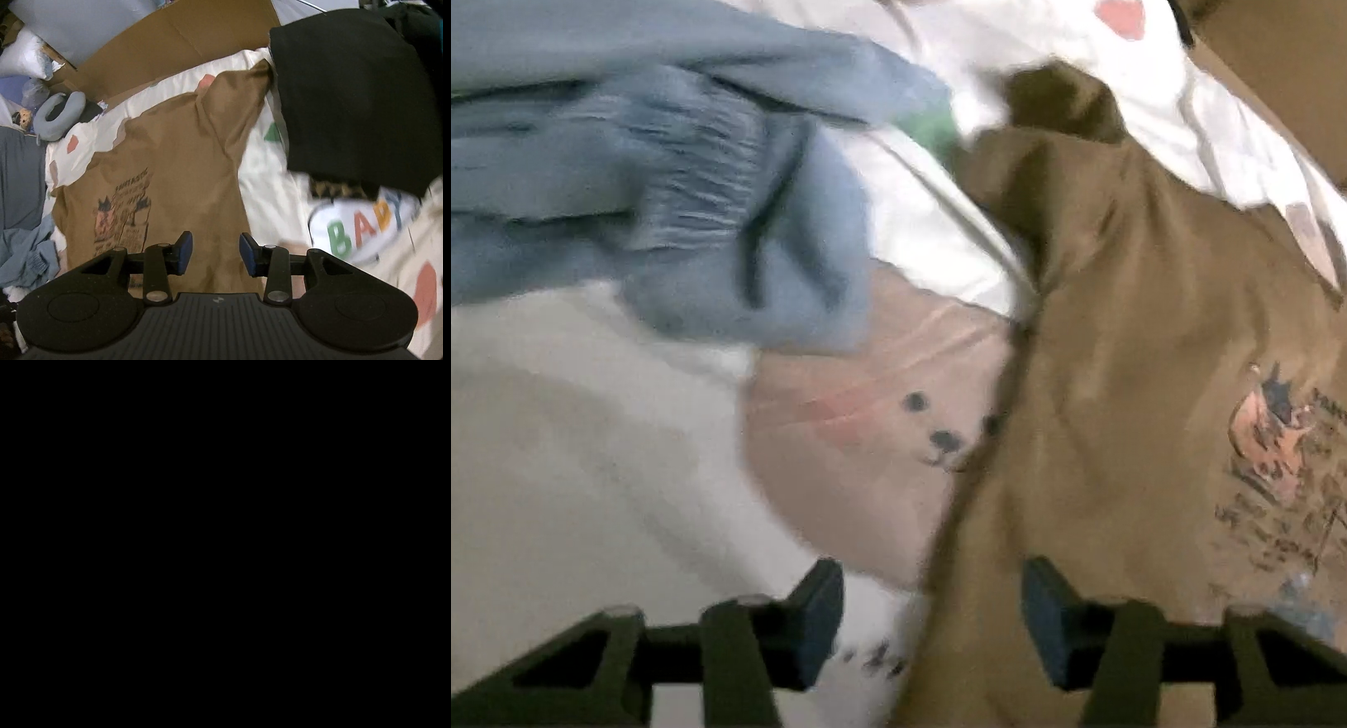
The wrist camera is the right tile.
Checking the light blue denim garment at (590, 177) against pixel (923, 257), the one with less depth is the light blue denim garment at (590, 177).
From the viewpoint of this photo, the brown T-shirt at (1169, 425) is 35.3 cm away.
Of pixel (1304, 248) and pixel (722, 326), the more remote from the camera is pixel (1304, 248).
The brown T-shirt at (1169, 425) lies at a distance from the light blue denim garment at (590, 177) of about 35.3 cm.
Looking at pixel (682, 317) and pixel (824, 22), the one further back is pixel (824, 22).
